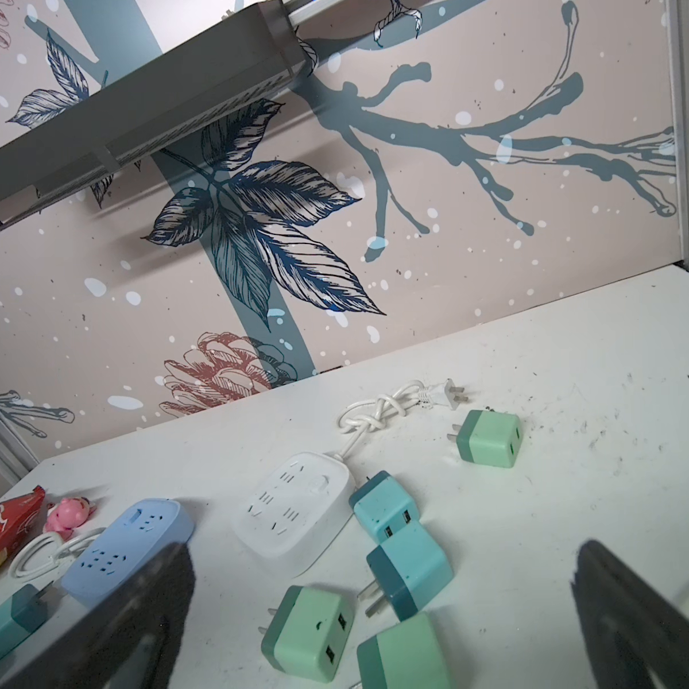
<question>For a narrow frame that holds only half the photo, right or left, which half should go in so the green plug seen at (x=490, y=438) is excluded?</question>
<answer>Left</answer>
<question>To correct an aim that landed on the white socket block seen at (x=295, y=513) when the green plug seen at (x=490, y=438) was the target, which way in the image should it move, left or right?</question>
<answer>Right</answer>
